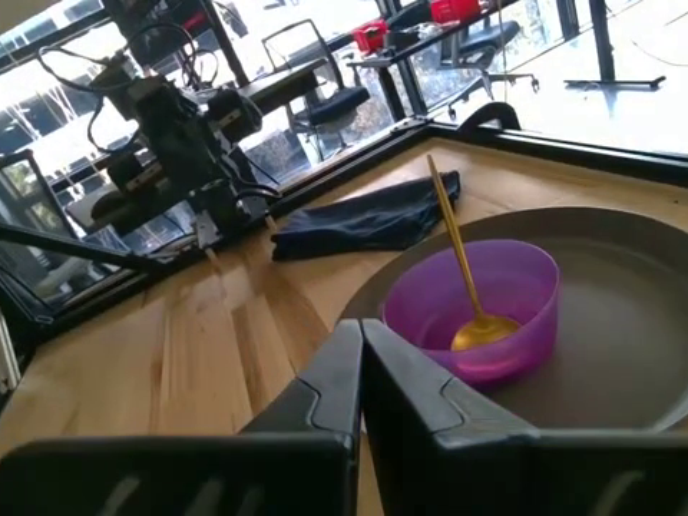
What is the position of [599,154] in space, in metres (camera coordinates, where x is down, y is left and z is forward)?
(-0.107, -0.263, 0.494)

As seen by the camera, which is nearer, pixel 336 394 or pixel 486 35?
pixel 336 394

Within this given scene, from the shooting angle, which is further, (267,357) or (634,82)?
(634,82)

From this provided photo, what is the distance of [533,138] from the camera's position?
0.600m

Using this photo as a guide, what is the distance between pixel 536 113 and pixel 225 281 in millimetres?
3378

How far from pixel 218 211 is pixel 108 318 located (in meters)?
0.236

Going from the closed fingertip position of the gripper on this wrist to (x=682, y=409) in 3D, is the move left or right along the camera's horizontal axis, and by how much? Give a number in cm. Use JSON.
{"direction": "right", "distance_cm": 16.5}

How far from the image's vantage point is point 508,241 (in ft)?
1.156

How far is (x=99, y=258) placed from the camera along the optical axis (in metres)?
0.718

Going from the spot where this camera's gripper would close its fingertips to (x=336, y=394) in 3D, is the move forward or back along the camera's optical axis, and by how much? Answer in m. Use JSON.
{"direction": "back", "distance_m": 0.041}

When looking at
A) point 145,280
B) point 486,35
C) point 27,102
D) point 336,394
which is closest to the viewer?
point 336,394

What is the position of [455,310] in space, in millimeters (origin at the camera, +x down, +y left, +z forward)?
(42, -87, 374)

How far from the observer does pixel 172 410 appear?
0.426m

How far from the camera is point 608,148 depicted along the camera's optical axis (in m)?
0.500

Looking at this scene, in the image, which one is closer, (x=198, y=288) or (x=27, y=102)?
(x=198, y=288)

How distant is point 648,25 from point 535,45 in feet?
2.826

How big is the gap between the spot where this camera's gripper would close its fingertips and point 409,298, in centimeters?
26.3

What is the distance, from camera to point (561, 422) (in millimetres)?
266

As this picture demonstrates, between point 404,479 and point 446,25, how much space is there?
3.186 meters

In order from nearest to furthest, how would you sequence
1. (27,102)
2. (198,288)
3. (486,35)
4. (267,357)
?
(267,357)
(198,288)
(27,102)
(486,35)

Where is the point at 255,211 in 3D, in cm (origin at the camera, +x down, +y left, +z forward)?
(-7.7, 14.7, 76.5)

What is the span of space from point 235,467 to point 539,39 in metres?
4.633

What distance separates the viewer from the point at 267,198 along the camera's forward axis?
2.578ft

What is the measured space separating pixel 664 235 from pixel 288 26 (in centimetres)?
328.2

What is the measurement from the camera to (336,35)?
10.737 feet

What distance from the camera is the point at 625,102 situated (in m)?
3.025

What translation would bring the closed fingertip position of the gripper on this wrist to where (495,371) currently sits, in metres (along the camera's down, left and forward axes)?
(0.050, -0.087, 0.179)
